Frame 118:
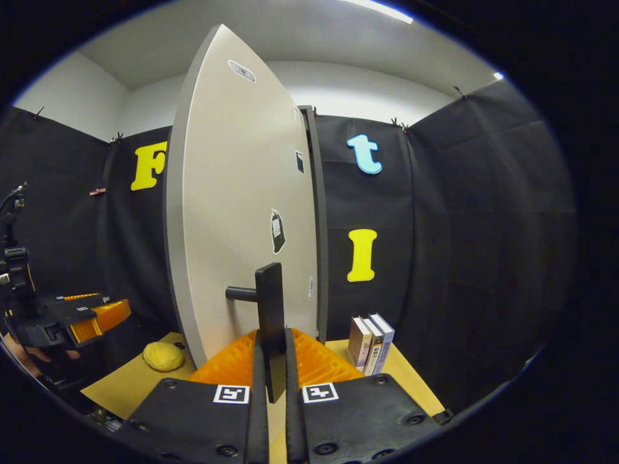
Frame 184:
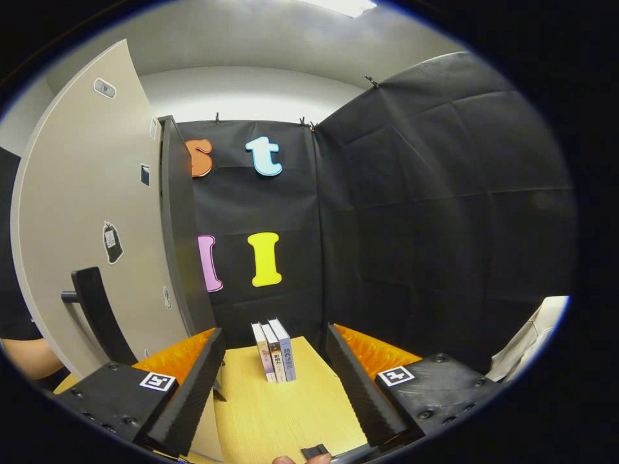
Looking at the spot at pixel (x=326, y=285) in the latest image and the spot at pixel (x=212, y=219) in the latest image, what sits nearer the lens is the spot at pixel (x=212, y=219) in the latest image.
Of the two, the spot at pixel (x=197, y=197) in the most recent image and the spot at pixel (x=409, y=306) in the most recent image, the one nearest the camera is the spot at pixel (x=409, y=306) in the most recent image.
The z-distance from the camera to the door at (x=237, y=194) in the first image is 16.4 cm.
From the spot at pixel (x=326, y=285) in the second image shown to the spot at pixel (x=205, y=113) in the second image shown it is 144.8 cm.
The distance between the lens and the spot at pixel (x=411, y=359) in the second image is 8.3 cm.
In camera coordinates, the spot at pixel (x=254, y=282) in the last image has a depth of 105.8 cm.
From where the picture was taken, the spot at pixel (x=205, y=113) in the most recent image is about 98.2 cm away.
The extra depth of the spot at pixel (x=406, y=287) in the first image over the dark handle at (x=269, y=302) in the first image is 104.3 cm.
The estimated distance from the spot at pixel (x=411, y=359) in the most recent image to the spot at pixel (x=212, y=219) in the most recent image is 104.2 cm.
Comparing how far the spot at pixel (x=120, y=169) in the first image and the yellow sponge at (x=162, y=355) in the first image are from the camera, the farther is the spot at pixel (x=120, y=169) in the first image.
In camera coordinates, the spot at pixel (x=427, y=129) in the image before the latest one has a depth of 99.5 cm.
